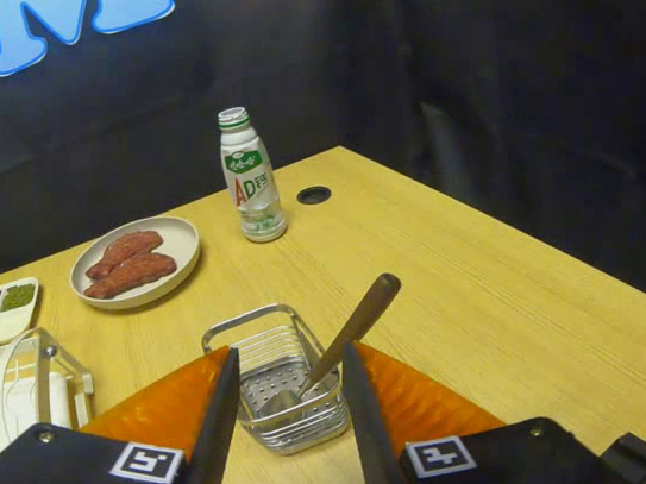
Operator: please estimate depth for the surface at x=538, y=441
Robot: ~0.070 m
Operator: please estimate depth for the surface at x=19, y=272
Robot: ~0.544 m
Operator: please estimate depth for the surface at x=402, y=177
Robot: ~0.643 m
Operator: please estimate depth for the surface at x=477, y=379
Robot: ~0.287 m
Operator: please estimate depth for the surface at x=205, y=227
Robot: ~0.602 m
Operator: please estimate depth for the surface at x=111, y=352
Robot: ~0.376 m
